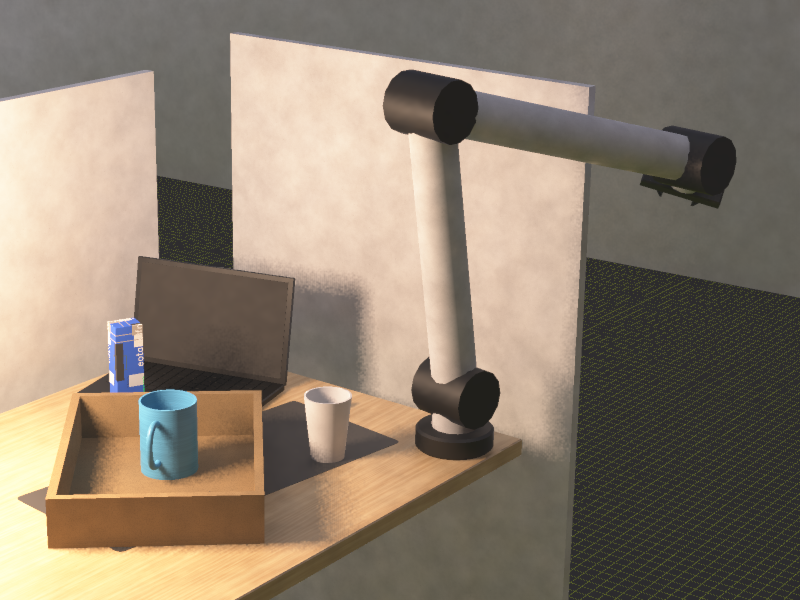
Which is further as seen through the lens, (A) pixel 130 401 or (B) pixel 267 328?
(B) pixel 267 328

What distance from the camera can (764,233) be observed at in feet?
19.09

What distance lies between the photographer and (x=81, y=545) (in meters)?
2.40

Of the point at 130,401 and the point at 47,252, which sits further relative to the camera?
the point at 47,252

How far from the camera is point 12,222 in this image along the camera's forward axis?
2.91 m

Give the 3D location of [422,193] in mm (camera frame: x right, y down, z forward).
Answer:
(34, -159, 2570)

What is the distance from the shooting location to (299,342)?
323.4 centimetres

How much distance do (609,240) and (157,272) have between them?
331.8 centimetres

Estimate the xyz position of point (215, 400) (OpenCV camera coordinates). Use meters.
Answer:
(-0.295, 0.161, 2.761)

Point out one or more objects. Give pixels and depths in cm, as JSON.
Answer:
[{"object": "box", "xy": [126, 355], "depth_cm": 276.3}, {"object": "laptop", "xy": [211, 328], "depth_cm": 301.9}]

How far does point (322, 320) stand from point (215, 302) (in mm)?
252

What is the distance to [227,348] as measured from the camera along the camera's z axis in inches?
118.55

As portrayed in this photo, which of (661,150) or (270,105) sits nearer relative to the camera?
(661,150)

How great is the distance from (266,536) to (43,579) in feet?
1.05

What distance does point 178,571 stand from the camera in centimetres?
233.8

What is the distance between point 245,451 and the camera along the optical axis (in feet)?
8.93

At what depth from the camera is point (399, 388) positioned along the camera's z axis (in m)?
3.11

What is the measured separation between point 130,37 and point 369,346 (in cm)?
429.0
